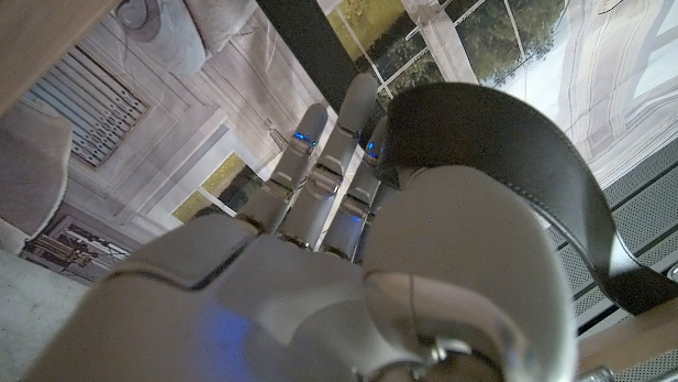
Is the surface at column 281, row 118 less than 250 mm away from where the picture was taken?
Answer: no
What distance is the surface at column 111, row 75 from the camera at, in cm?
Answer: I'd say 34.9 cm.
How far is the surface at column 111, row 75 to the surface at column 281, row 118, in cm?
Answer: That's roughly 23.5 cm.
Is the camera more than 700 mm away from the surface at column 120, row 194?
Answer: no
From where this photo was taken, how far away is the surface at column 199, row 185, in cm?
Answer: 43.6 cm or so.
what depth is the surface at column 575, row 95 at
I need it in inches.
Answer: That's 19.1 in.
